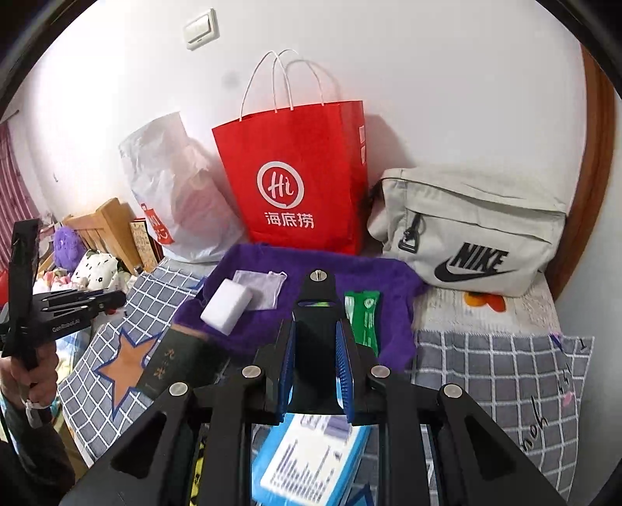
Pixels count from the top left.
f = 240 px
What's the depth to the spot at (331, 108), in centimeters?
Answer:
26.2
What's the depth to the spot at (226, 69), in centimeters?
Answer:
34.3
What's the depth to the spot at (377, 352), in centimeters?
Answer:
29.1
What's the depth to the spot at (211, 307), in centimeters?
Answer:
34.8
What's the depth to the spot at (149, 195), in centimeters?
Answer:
36.0
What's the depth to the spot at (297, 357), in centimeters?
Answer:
11.2
